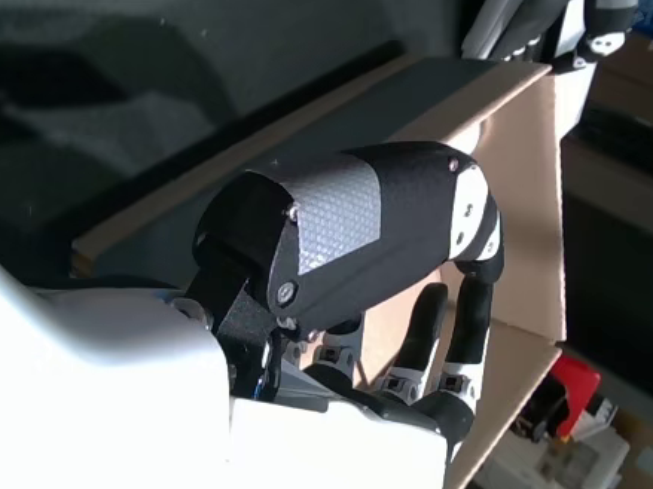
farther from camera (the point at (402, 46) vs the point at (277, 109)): point at (402, 46)
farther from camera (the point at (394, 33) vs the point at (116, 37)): point at (394, 33)
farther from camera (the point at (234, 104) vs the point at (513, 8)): point at (513, 8)
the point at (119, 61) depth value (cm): 19.3
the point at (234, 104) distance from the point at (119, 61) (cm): 5.4
